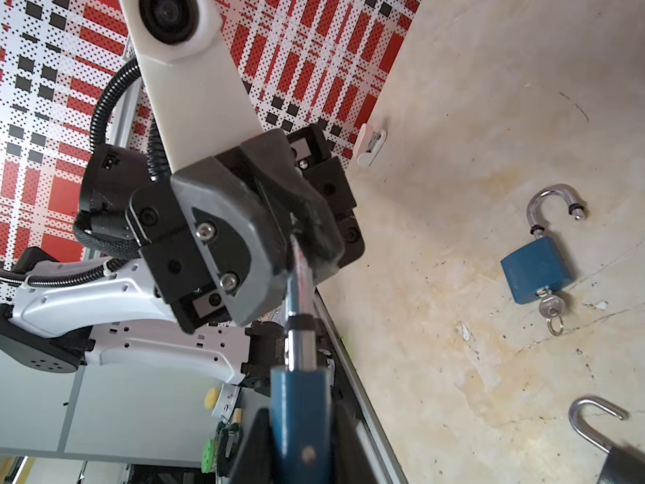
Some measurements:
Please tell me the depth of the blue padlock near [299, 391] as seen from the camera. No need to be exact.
Approximately 3 in.
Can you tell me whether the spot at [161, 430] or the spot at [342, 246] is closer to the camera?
Pretty sure it's the spot at [342, 246].
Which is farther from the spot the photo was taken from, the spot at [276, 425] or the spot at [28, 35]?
I'd go with the spot at [28, 35].
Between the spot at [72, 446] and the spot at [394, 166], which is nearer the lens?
The spot at [394, 166].
